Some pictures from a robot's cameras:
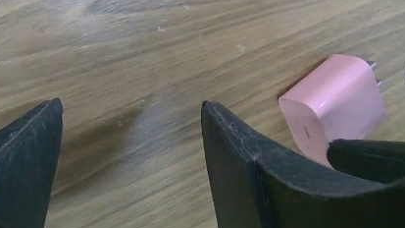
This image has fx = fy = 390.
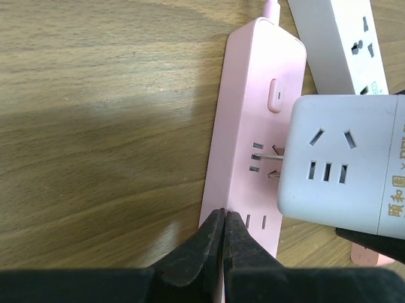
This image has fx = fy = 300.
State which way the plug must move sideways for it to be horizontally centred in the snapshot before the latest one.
left

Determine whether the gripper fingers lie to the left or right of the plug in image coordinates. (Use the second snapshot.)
left

